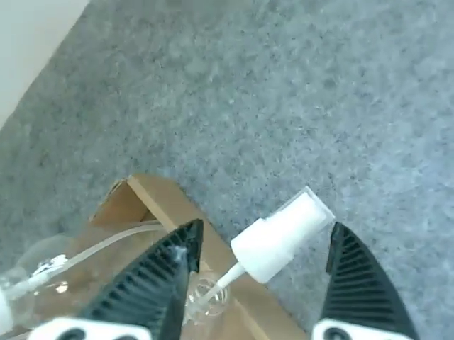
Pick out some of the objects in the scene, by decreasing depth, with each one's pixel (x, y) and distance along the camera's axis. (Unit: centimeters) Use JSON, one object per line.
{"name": "brown cardboard box", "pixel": [255, 313], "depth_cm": 14.7}
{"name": "clear plastic bottle", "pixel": [59, 274], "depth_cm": 12.8}

